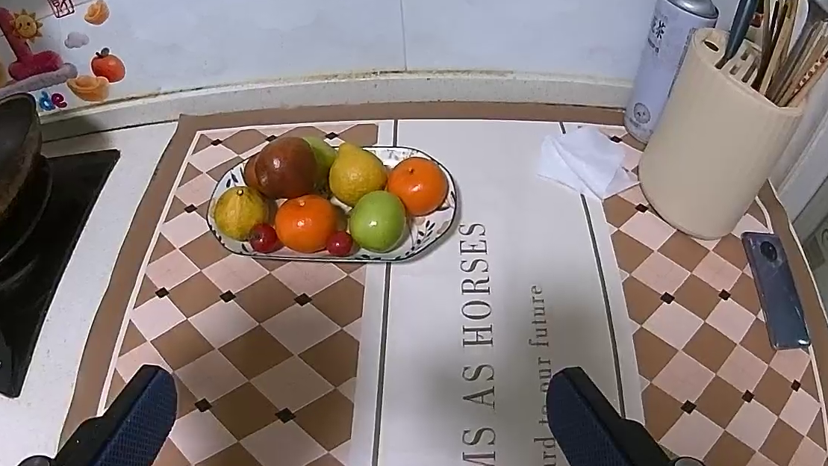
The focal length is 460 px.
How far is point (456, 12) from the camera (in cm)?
51.7
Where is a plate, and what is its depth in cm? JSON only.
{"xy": [422, 232], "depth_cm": 48.4}
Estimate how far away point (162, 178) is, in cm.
60.3
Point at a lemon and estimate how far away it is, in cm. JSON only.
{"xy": [240, 208], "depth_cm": 47.1}
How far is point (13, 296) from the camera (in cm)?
50.8
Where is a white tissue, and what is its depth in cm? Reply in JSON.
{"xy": [580, 158], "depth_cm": 51.3}
